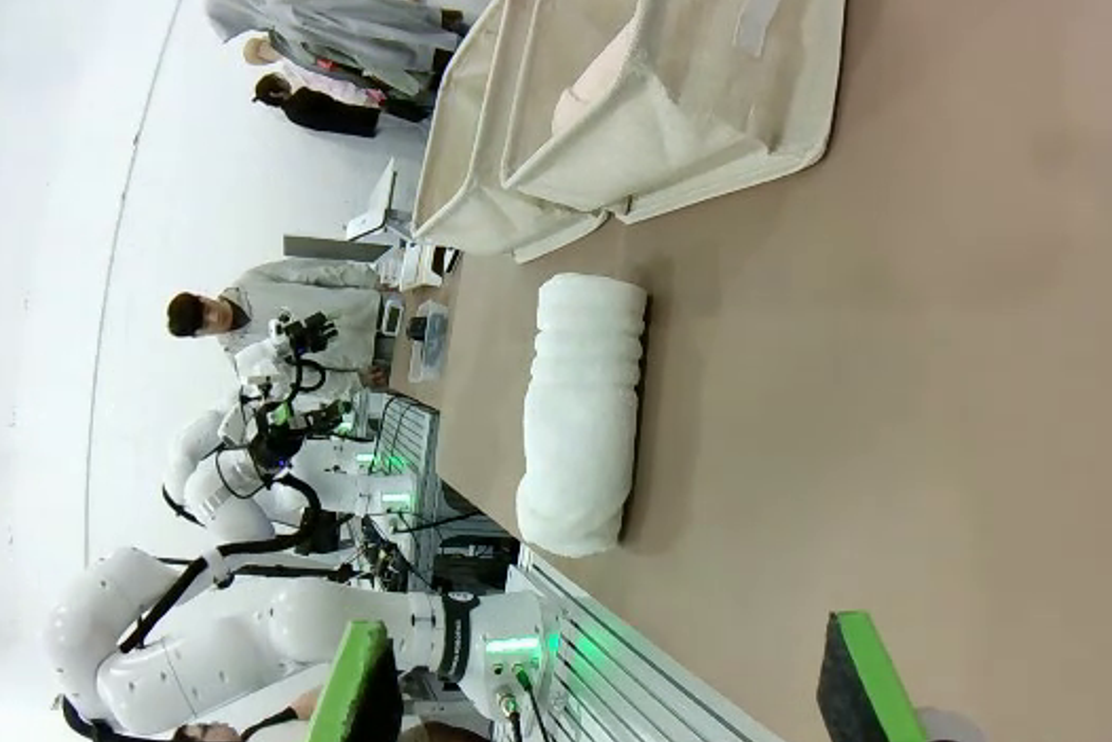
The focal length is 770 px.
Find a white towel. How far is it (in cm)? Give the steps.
Location: (580, 411)
Edge pixels: (569, 557), (592, 275)
Size in the image = sqrt((592 - 569)**2 + (557 - 275)**2) = 283 px
Physical size ~ 21.2 cm
Depth = focal length * physical size / size in the image = 770 * 21.2 / 283 = 57.7 cm
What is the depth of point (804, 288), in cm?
42.3
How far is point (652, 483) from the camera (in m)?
0.556
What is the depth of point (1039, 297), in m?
0.282
